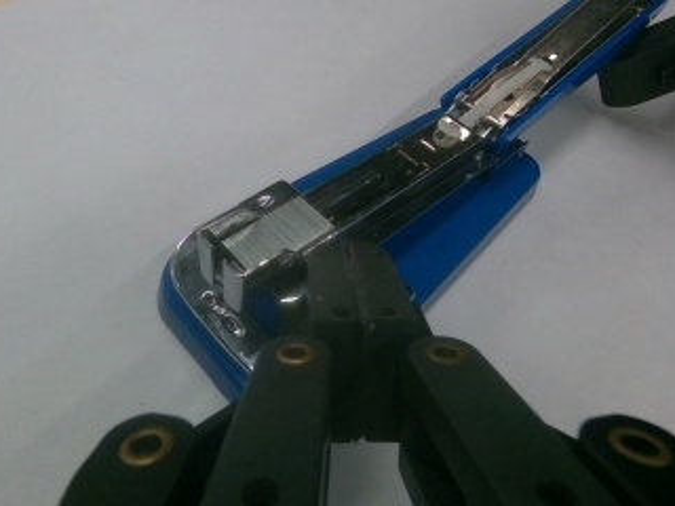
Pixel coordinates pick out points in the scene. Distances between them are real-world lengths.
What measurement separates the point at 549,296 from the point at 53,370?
5.62 inches

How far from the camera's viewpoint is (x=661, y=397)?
0.437 ft

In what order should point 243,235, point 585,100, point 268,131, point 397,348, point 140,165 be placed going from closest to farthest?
point 397,348 < point 243,235 < point 140,165 < point 268,131 < point 585,100

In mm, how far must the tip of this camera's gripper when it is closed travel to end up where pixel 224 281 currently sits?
30

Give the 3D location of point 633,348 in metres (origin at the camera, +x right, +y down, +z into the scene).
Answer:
(0.087, 0.028, 0.141)

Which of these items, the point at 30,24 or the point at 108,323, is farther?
the point at 30,24

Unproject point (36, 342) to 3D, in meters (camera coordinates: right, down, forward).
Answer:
(-0.077, 0.023, 0.111)

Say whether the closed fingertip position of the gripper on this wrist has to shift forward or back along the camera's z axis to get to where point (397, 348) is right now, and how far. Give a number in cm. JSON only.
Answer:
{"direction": "back", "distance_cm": 4.0}

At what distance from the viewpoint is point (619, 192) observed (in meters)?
0.185

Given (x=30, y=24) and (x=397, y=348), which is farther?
(x=30, y=24)

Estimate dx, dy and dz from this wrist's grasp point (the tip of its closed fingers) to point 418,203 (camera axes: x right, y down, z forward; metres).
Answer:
(0.022, -0.021, 0.015)

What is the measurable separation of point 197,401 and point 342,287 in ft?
0.176

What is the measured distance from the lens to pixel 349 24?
0.763 ft

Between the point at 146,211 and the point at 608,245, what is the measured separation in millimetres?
156

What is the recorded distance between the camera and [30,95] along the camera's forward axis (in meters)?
0.165

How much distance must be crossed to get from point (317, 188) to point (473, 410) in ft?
0.229

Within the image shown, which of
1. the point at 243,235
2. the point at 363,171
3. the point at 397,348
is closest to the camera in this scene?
the point at 397,348

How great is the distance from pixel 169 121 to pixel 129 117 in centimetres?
1.5

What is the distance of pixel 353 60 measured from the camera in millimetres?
213

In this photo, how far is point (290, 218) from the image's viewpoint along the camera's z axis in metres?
0.102

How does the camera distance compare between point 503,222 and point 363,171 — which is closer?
point 363,171

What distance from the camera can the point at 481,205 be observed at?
151 mm

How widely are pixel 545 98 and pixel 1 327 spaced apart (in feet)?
0.584

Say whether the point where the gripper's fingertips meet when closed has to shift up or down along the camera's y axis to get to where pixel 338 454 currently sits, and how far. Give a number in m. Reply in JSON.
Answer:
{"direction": "down", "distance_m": 0.040}

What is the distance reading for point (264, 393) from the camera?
0.197ft

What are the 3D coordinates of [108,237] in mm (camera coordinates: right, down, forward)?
(-70, -5, 134)

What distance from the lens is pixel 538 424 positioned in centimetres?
5.6
